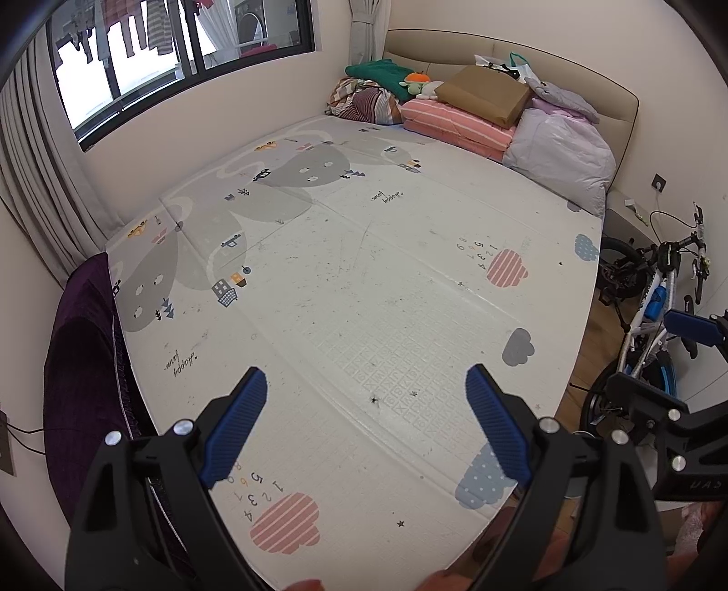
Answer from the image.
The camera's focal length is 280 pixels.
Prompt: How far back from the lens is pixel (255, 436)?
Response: Around 18.4 inches

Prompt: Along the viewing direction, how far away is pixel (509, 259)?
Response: Around 28.4 inches

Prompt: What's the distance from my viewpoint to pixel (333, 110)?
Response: Around 59.6 inches

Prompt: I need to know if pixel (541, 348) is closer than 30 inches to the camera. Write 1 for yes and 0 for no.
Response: 1

